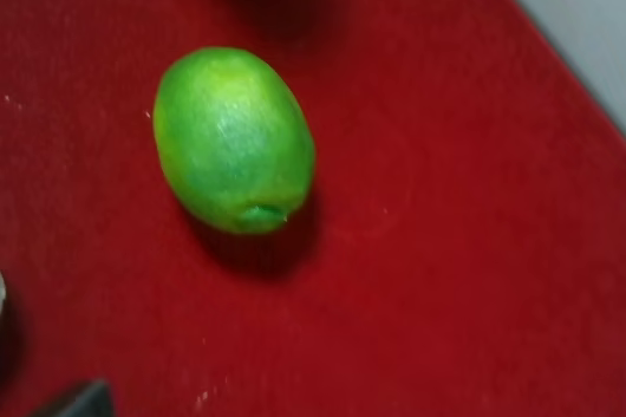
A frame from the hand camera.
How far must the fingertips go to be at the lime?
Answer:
That's about 0.183 m.
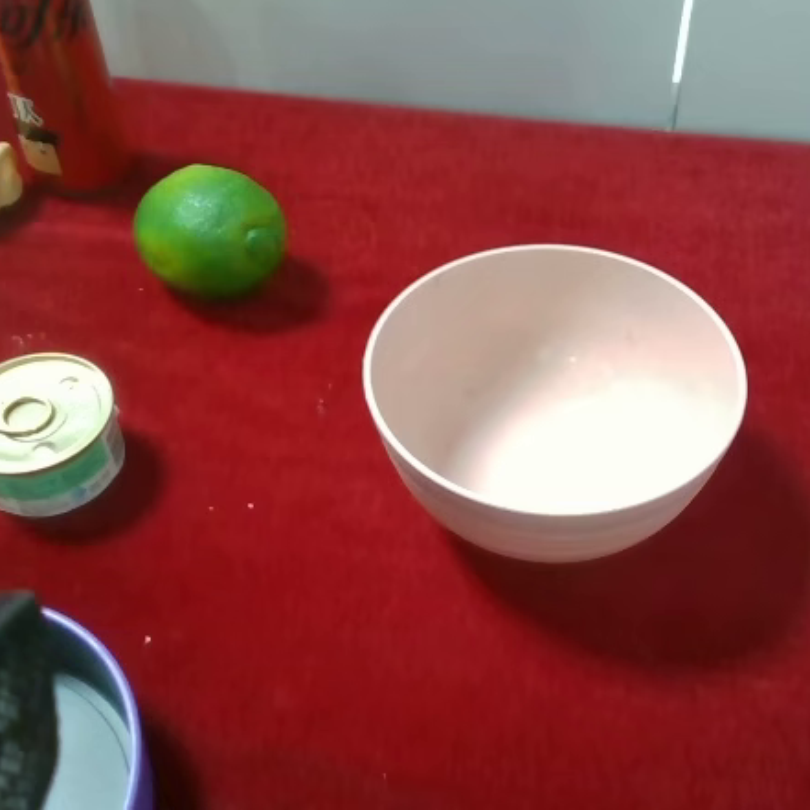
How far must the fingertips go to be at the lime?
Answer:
That's about 0.434 m.
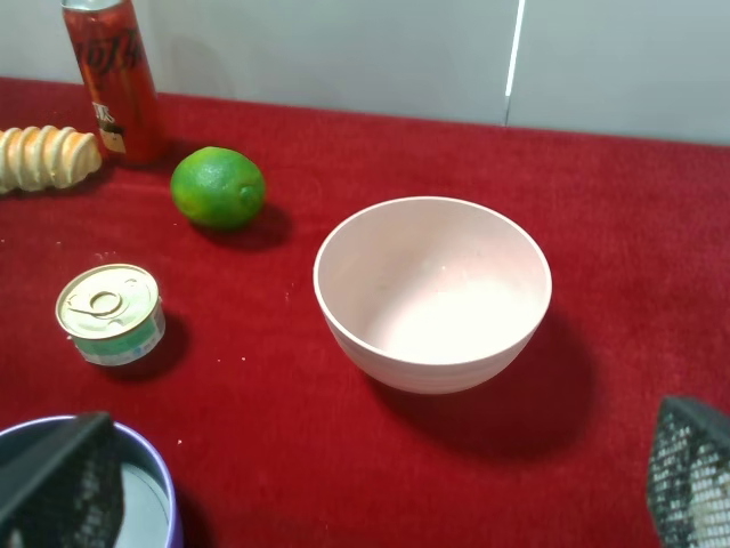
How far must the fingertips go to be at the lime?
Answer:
That's about 0.433 m.
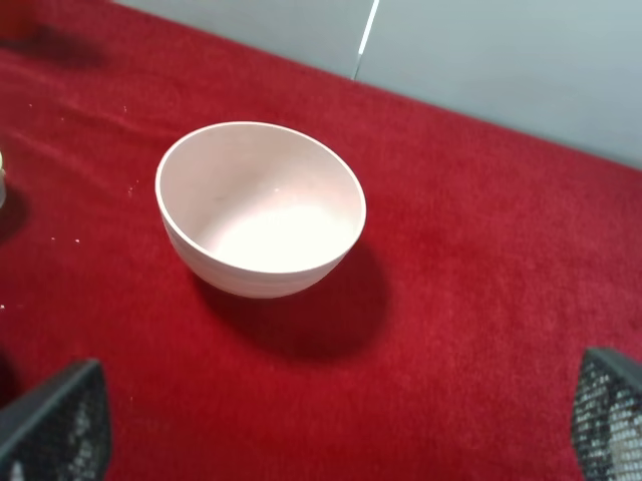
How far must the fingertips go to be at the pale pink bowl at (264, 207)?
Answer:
That's about 0.387 m.
